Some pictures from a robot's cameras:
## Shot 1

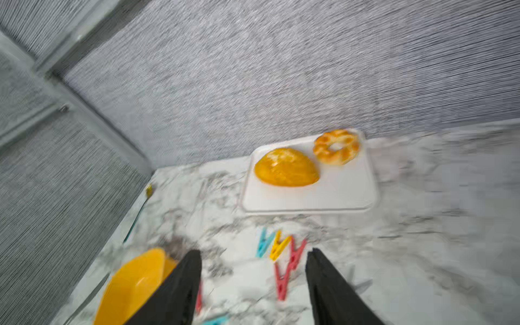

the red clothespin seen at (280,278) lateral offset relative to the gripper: right 48 millimeters
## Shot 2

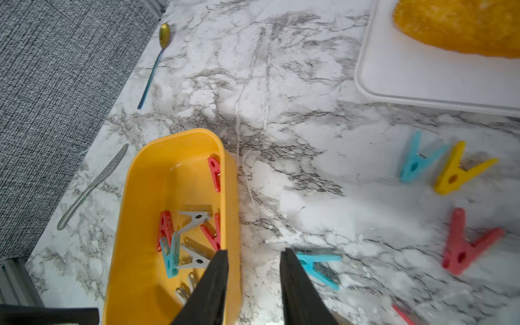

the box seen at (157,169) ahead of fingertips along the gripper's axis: 196 millimeters
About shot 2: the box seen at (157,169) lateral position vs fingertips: left 160 millimeters
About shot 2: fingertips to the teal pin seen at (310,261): 136 millimeters
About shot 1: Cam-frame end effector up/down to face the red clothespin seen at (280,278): down
